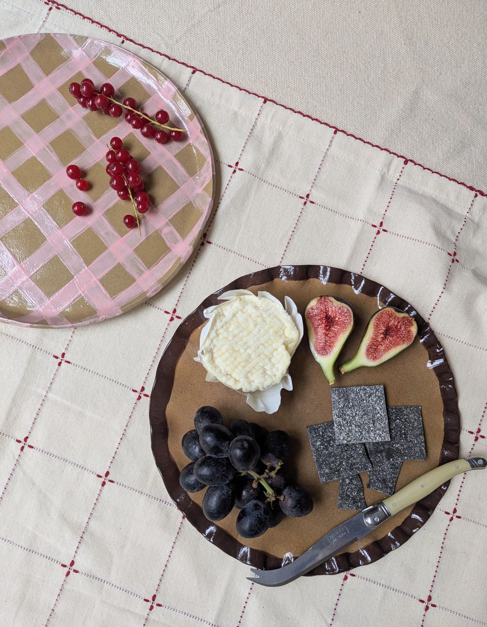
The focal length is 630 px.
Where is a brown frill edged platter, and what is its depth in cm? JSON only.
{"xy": [305, 411], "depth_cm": 46.7}
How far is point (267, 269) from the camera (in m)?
0.47
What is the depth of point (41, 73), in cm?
48.8
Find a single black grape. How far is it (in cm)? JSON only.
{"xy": [214, 470], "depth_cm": 41.7}
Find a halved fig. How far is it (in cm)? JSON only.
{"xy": [328, 330], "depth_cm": 45.7}
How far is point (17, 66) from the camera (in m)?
0.49
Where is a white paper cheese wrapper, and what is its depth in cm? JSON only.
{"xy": [285, 382], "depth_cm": 44.9}
